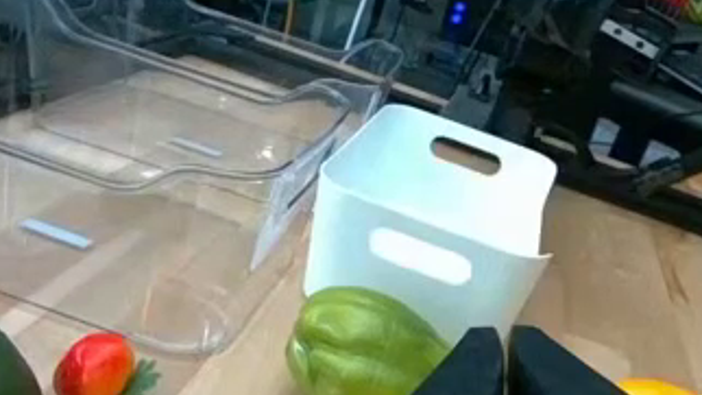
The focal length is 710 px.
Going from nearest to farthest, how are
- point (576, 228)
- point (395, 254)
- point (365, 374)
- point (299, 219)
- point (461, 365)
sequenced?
point (461, 365) < point (365, 374) < point (395, 254) < point (299, 219) < point (576, 228)

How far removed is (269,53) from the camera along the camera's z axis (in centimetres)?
78.4

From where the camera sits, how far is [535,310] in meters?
0.479

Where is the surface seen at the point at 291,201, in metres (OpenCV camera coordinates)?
(-0.029, 0.003, 0.369)

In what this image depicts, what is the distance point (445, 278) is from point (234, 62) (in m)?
0.483

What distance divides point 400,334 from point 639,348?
0.235 meters

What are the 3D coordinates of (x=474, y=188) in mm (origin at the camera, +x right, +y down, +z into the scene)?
(93, -6, 521)

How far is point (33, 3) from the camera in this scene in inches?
19.42

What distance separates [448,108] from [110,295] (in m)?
0.519

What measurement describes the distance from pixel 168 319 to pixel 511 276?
6.89 inches

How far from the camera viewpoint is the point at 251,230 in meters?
0.341

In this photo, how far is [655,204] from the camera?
0.718m

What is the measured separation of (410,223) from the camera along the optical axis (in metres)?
0.371

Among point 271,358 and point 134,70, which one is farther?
point 134,70

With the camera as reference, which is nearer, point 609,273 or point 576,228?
point 609,273

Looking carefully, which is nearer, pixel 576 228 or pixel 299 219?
pixel 299 219

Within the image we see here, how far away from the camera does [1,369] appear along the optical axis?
10.35 inches

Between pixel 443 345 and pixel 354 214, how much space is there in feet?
0.285

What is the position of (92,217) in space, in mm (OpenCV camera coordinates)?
(-113, 9, 330)

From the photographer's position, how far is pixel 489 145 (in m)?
0.531

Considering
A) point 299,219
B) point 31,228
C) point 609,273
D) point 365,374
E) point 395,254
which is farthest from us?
point 609,273

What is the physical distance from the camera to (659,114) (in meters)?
0.990

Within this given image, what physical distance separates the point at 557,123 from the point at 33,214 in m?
0.537
